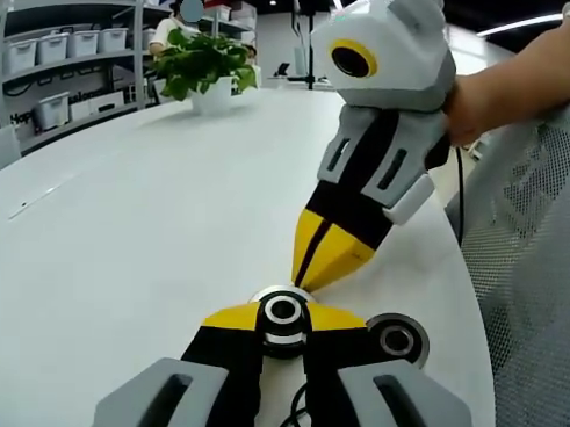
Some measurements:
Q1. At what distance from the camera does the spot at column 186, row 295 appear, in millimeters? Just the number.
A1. 154

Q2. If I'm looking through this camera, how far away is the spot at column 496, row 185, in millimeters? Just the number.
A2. 192

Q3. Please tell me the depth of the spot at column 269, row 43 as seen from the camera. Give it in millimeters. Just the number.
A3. 4459

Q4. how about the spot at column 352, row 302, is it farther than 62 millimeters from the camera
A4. Yes.

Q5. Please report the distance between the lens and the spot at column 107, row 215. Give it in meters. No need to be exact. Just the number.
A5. 0.23

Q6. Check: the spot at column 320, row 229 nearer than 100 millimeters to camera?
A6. No.

